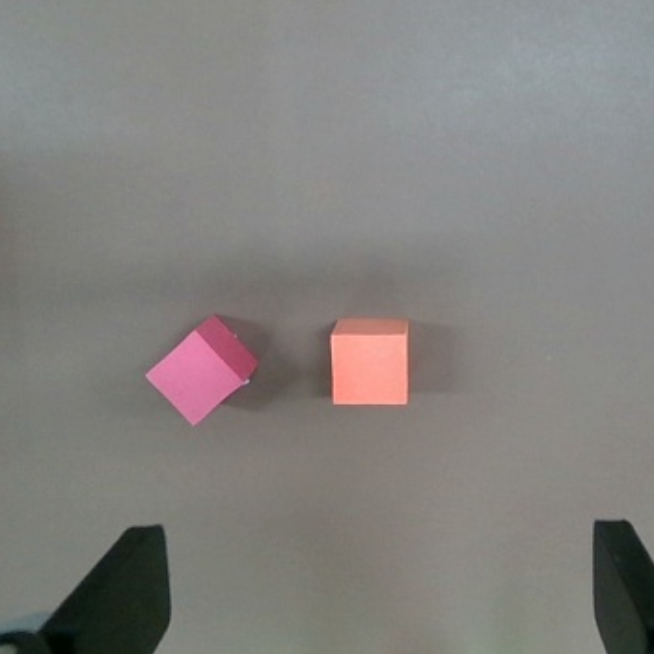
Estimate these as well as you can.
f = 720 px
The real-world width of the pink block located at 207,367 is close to 0.07 m.
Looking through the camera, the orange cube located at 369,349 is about 0.59 m away.
